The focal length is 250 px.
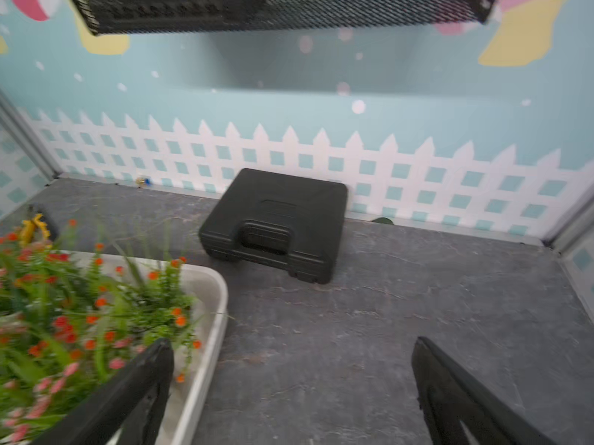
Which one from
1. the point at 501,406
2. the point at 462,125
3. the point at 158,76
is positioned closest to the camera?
the point at 501,406

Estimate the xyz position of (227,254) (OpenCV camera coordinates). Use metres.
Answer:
(-0.120, 0.051, 0.429)

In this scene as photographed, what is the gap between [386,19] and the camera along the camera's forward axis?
0.650ft

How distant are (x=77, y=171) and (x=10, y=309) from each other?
62.5cm

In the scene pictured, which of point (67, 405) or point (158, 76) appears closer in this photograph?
point (67, 405)

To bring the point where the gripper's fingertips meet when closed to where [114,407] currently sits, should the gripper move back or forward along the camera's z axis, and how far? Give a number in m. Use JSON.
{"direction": "back", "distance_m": 0.029}

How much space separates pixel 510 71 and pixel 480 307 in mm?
315

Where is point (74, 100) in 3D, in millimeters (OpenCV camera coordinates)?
(-495, -252, 539)

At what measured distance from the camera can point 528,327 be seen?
36.5 centimetres

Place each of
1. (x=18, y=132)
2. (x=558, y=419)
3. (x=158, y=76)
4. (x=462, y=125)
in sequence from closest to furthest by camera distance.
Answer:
(x=558, y=419) < (x=462, y=125) < (x=158, y=76) < (x=18, y=132)

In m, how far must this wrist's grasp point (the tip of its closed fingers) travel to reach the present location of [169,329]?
0.189

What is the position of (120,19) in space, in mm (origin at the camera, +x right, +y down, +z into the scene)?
(-172, -185, 236)

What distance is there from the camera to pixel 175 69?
442mm

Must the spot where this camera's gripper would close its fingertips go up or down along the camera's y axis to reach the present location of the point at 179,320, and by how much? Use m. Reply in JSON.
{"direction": "down", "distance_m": 0.037}

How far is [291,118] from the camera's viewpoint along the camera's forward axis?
0.453m

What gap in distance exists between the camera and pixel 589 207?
1.349ft

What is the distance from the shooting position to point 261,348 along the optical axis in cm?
35.5

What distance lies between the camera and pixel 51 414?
0.596ft

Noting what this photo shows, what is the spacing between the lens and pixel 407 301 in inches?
15.55

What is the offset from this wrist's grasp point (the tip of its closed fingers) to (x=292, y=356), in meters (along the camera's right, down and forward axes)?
(-0.006, 0.123, 0.251)

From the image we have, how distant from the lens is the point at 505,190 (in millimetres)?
448

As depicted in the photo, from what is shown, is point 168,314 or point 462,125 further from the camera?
point 462,125

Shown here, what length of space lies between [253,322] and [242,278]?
76 millimetres

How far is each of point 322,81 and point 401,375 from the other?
41.5 cm

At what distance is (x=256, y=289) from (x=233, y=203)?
151 millimetres

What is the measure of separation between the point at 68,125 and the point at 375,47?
71.0cm

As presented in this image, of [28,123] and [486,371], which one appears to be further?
[28,123]
